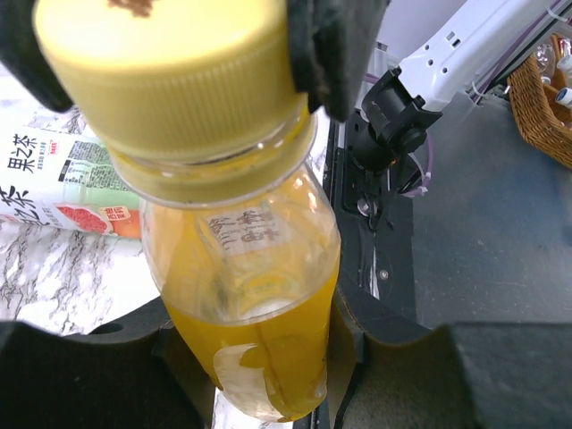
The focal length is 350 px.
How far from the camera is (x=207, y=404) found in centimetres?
10.5

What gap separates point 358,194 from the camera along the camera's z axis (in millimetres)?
503

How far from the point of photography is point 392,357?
5.2cm

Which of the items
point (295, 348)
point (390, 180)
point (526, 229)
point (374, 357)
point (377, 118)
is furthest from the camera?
point (526, 229)

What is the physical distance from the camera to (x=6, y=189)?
0.30 metres

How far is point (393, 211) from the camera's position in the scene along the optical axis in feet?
1.69

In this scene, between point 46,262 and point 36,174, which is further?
point 46,262

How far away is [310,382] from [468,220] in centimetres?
52.9

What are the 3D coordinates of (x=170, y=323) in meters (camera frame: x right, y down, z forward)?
(-0.027, 0.024, 0.080)

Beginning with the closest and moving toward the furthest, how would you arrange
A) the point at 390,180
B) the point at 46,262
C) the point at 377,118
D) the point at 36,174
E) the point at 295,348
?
the point at 295,348 → the point at 36,174 → the point at 46,262 → the point at 377,118 → the point at 390,180

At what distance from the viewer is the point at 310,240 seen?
77mm

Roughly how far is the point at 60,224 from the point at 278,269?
0.34 m

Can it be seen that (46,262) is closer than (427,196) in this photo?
Yes

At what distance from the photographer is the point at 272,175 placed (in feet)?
0.19

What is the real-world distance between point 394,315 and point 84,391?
64mm

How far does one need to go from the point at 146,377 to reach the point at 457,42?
0.41 metres

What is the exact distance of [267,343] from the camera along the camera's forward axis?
83 mm

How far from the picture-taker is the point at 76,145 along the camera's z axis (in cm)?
32.9

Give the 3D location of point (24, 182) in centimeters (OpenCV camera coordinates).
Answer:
(-23.0, -3.1, 30.1)

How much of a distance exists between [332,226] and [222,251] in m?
0.03

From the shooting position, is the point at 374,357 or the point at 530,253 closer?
the point at 374,357

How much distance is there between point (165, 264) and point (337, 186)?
1.459ft

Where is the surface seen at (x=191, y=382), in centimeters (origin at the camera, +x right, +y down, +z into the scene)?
(-2.5, 4.1, 8.8)
